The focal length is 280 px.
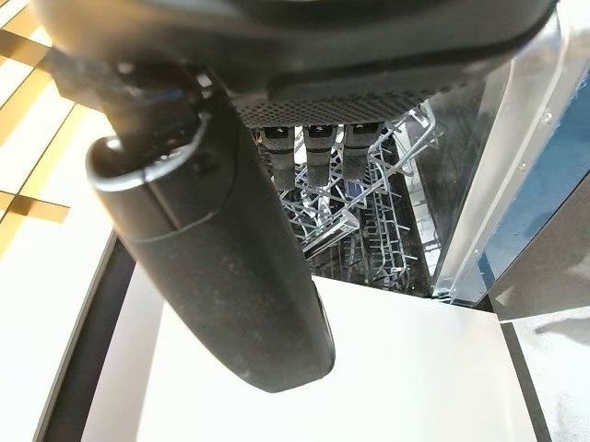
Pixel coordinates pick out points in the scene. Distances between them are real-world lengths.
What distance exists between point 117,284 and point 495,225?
400mm

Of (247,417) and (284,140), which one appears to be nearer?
(284,140)

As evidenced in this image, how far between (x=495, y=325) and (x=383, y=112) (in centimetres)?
86.5

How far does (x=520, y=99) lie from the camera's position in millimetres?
194

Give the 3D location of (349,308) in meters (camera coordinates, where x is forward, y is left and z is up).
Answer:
(0.468, -0.093, -0.132)

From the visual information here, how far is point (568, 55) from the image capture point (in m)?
0.162

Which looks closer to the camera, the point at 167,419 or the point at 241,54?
the point at 241,54

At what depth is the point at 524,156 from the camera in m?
0.222

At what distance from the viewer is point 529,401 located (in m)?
0.633

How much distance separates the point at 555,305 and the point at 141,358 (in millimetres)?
852

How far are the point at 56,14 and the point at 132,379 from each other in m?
0.299

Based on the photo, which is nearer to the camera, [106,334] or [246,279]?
[246,279]

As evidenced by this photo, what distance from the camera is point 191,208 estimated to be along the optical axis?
0.050m

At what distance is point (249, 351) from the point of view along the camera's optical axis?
0.077 metres

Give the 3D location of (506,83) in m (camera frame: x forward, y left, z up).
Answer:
(0.193, -0.147, 0.102)

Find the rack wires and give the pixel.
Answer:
(369, 231)

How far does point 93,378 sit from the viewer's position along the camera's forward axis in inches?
9.52

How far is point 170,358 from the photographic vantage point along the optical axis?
28.5 centimetres
